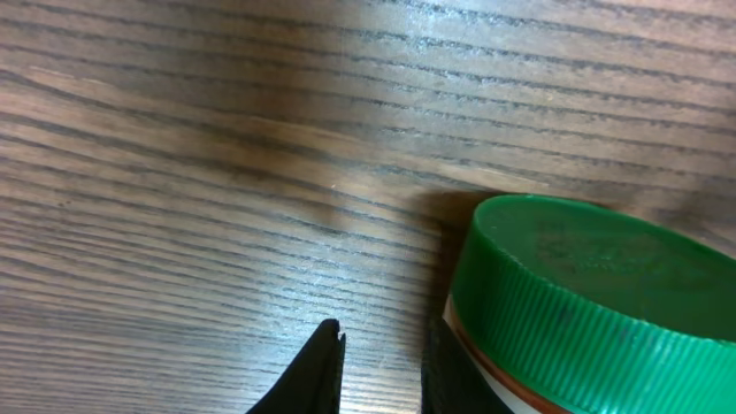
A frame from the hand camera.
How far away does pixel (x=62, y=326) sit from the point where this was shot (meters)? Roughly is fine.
~0.12 m
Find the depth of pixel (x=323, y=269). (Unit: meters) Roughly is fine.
~0.12 m
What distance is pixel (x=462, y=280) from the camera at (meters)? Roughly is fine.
~0.10 m
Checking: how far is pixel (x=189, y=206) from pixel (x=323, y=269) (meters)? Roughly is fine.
~0.04 m
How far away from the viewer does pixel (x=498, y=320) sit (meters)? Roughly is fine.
~0.09 m
